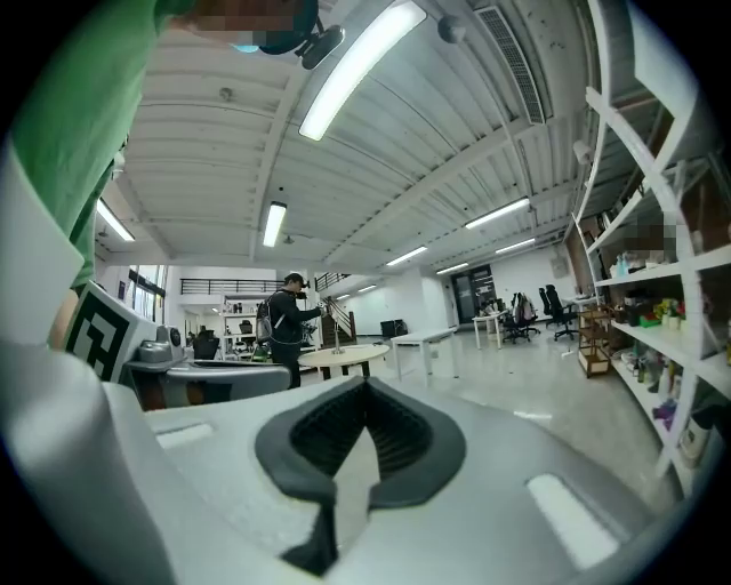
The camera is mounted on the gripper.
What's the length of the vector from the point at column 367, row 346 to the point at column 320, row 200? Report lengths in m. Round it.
2.2 m.

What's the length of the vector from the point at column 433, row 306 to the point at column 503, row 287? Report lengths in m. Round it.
2.4 m.

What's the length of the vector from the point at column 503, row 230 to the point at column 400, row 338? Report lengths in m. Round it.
4.1 m.

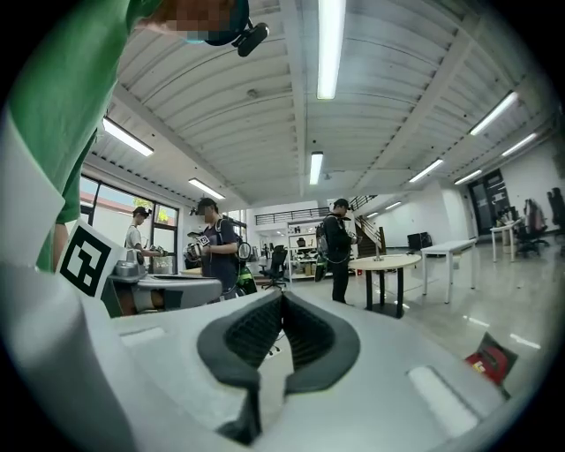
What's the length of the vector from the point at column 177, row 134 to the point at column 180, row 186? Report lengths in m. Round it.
2.0 m.

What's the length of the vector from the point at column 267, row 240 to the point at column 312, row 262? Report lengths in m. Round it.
1.7 m.

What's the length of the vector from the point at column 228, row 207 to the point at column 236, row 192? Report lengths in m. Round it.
1.0 m.

